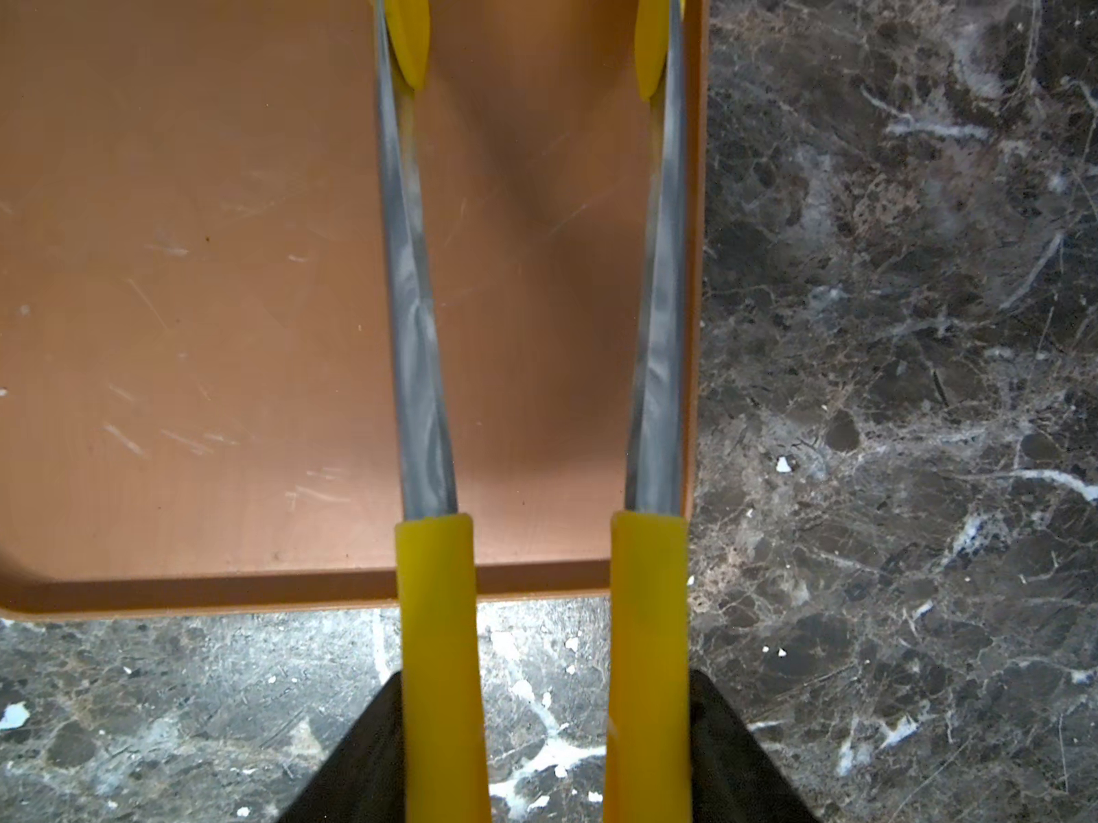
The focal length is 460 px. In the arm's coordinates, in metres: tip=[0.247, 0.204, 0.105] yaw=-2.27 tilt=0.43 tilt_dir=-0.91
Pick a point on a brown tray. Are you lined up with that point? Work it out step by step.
Brown tray: at (138, 298)
Going straight down, the gripper lands at: (523, 547)
Gap right in the image: about -0.137 m
Gap up in the image: about 0.089 m
Image right, in the arm's axes = (cos(yaw), sin(yaw)) = (cos(-2.27), sin(-2.27)) = (-0.644, -0.765)
Image up, in the arm's axes = (-sin(yaw), cos(yaw)) = (0.765, -0.644)
Move = gap right * image right + gap up * image up = -0.137 * (-0.644, -0.765) + 0.089 * (0.765, -0.644) = (0.156, 0.047) m
Goal = tip + move = (0.247, 0.204) + (0.156, 0.047) = (0.403, 0.251) m
Distance to move = sqrt(0.156^2 + 0.047^2) = 0.163 m
Lined up (within 0.02 m)? 0.163 >= 0.02, so no
